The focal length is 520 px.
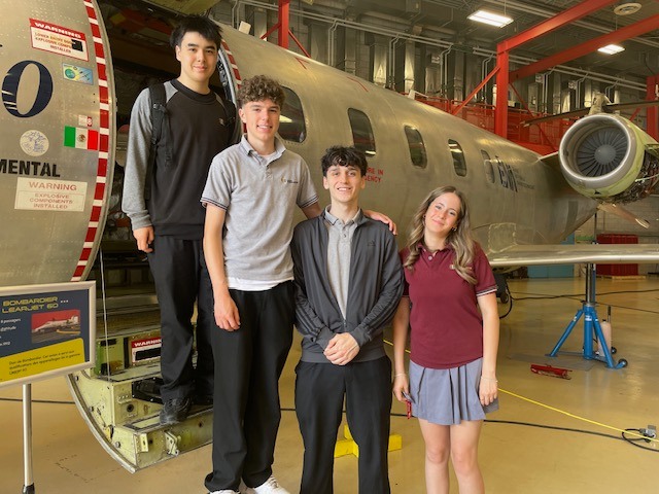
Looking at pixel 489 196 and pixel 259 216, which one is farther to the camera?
pixel 489 196

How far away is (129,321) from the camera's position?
13.6 feet

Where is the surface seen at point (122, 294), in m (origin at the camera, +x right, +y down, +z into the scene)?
(-1.86, 0.43, 4.65)

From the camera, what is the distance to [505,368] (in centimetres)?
764

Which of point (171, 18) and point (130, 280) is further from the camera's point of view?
point (130, 280)

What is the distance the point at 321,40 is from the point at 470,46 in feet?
23.3

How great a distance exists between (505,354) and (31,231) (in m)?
7.51

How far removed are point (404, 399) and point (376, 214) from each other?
1103 millimetres

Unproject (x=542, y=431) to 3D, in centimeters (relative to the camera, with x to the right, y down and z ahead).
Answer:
(211, 184, 516)

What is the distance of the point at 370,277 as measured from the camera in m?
2.85

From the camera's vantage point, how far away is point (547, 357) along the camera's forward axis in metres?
8.31

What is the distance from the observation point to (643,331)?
10.9 m

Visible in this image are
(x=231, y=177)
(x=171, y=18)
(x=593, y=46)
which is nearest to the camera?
(x=231, y=177)

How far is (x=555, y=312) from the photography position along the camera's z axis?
44.5 ft

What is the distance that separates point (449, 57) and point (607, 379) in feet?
58.7

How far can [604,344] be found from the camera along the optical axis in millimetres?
7859

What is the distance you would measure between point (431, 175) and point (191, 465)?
4550 mm

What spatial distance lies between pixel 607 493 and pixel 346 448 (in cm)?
205

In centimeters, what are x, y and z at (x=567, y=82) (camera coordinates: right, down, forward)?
(1168, -805, 2547)

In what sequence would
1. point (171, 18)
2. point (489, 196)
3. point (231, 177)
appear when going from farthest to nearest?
point (489, 196)
point (171, 18)
point (231, 177)

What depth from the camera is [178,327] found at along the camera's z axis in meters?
3.21

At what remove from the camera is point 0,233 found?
2820mm

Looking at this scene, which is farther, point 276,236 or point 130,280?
point 130,280
